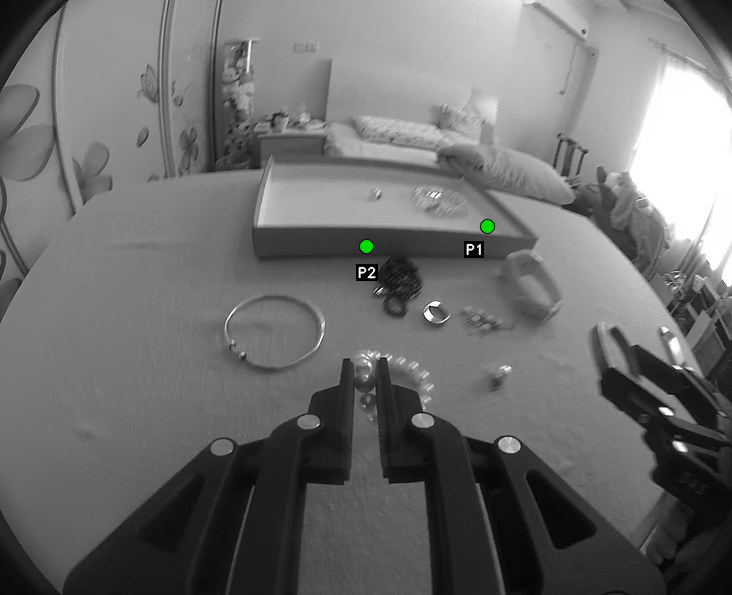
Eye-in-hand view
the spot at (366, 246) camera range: 0.261 m
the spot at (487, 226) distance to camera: 0.368 m
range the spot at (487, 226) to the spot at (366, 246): 0.213 m
